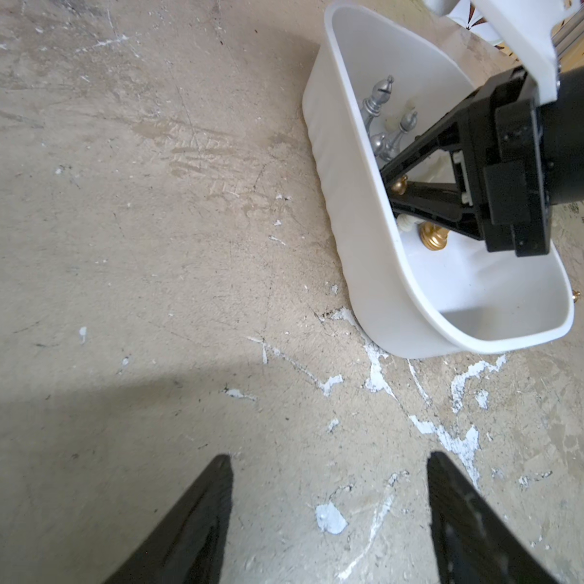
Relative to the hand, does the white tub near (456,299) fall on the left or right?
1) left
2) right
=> 2) right
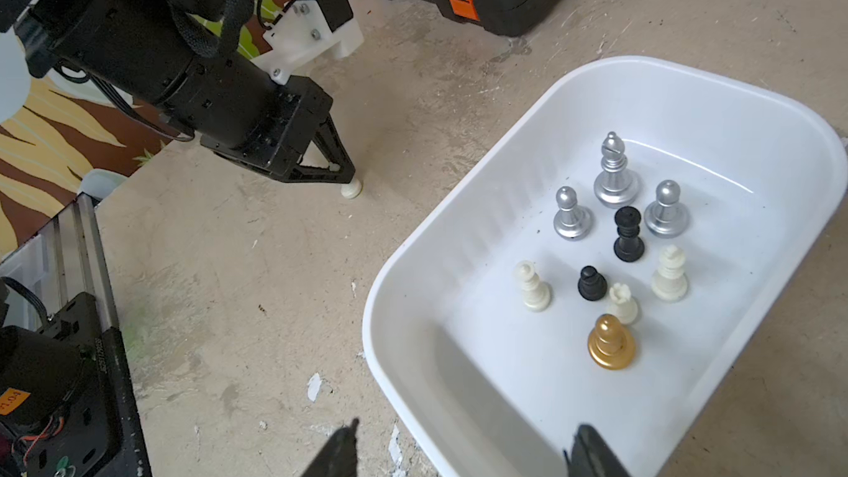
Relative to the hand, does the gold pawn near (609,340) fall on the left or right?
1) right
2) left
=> 1) right
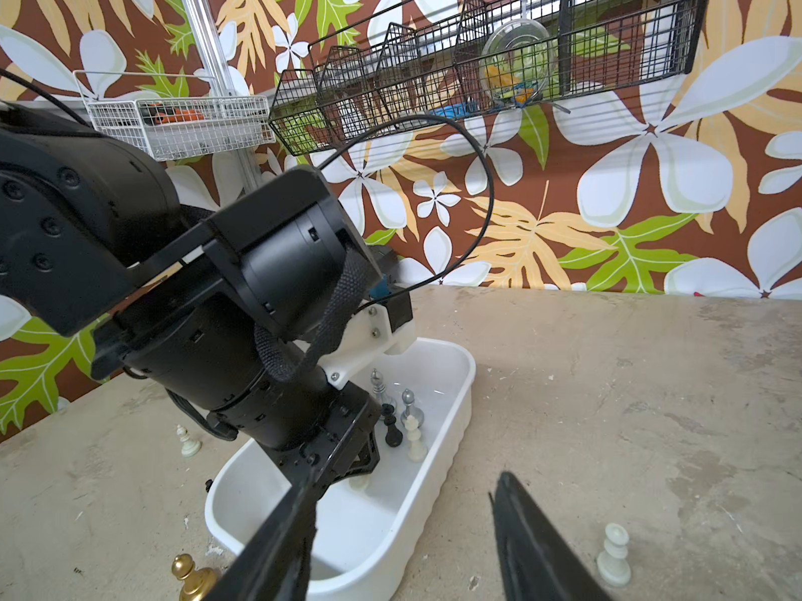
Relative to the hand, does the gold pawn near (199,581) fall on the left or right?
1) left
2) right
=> 1) left
